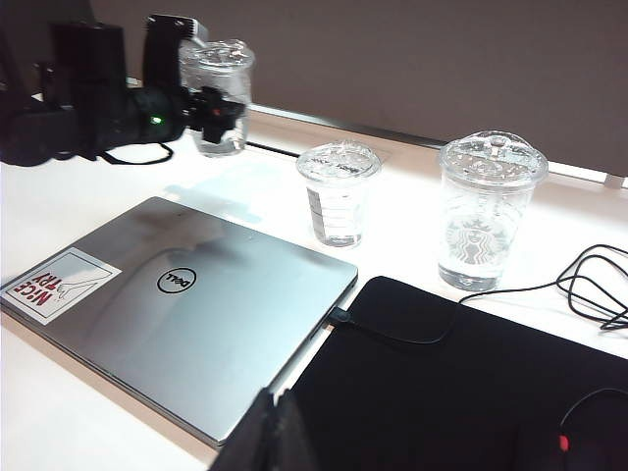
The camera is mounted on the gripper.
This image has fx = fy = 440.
With respect to the fingers, the cup at 492,169 is located on the right.
The along-axis distance from the fingertips to the cup at 492,169 works out to 12.2 in.
The lateral correction needed for the laptop at 186,304 is to the left.
The approach depth from the fingertips to the laptop at 186,304 is about 10.9 in.
